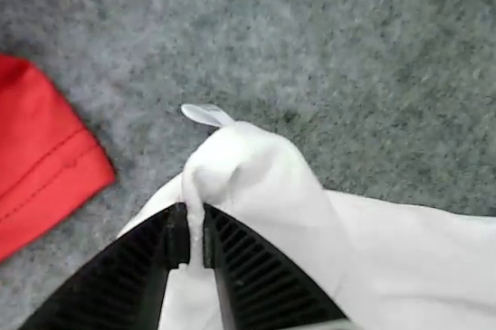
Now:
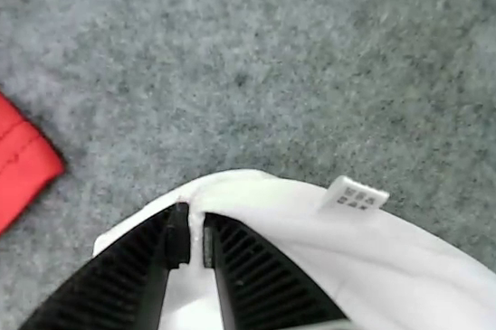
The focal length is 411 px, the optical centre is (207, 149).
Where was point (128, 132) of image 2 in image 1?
[178, 151]
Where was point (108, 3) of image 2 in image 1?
[179, 30]
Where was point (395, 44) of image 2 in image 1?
[431, 103]
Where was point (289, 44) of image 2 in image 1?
[337, 90]
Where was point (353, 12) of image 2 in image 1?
[399, 69]
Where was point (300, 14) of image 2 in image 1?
[352, 65]
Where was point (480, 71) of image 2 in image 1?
out of view
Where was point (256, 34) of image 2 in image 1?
[310, 77]
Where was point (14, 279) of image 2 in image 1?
[45, 278]
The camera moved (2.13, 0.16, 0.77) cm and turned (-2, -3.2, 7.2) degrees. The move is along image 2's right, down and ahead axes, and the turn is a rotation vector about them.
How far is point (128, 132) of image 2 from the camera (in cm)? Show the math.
In image 1: (178, 151)
Lens distortion: small
With the camera's turn undone = (178, 151) rotated by (2, 3.2, -7.2) degrees = (201, 139)
Shift in x = 201 - 128 = 73 px
Pixels from centre = 201 - 207 = -6 px
Depth = (focal length · move right - pixels from centre · move ahead) / shift = (411 · 2.13 - (-6) · 0.77) / 73 = (875.43 - (-4.62)) / 73 = 880.05 / 73 = 12.1 cm
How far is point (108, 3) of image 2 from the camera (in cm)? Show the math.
In image 1: (179, 30)
Lens distortion: small
With the camera's turn undone = (179, 30) rotated by (2, 3.2, -7.2) degrees = (186, 18)
Shift in x = 186 - 108 = 78 px
Pixels from centre = 186 - 207 = -21 px
Depth = (focal length · move right - pixels from centre · move ahead) / shift = (411 · 2.13 - (-21) · 0.77) / 78 = (875.43 - (-16.17)) / 78 = 891.6 / 78 = 11.4 cm
